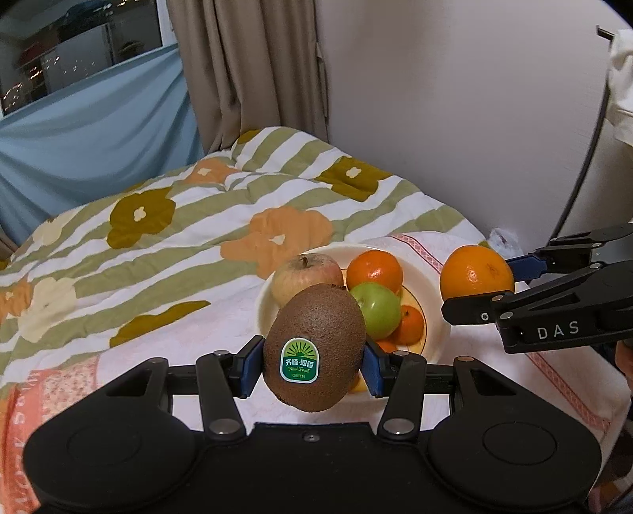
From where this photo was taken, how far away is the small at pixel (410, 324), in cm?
27.2
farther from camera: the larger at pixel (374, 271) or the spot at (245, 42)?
spot at (245, 42)
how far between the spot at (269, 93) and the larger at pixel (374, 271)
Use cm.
113.3
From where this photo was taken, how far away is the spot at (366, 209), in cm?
78.1
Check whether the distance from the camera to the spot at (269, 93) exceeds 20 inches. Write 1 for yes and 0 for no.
1
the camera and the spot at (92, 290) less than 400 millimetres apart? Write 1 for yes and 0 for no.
0
